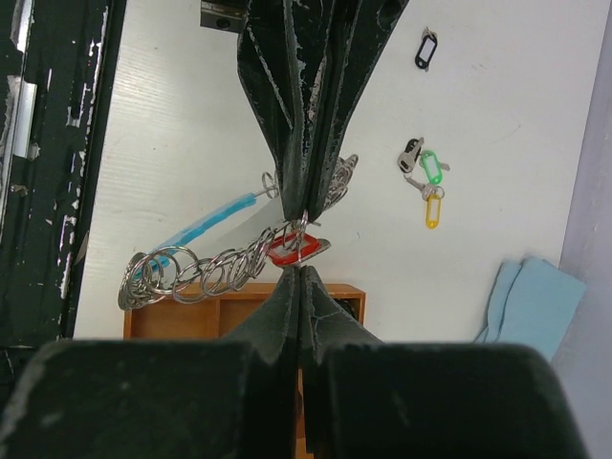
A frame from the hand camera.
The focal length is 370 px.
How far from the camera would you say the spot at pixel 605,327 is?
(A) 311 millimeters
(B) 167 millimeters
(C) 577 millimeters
C
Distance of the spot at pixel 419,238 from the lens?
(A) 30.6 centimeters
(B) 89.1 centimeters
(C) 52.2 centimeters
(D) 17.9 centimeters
C
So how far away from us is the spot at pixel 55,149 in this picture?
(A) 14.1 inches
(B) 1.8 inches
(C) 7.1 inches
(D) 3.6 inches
A
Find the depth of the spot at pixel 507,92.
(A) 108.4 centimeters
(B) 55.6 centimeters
B
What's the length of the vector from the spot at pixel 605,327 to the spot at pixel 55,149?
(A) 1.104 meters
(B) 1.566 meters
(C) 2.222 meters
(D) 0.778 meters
D
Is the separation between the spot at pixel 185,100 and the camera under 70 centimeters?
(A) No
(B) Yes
B
